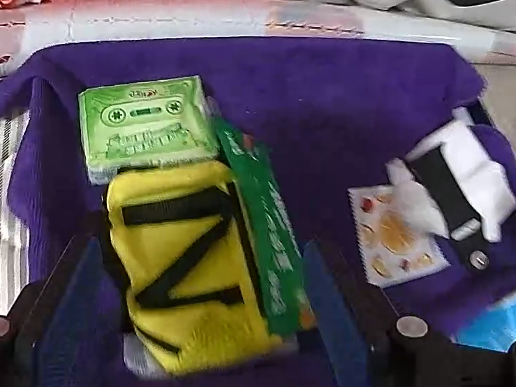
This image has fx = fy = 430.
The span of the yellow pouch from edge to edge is 6.1 cm.
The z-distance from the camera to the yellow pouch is 20.9 cm.
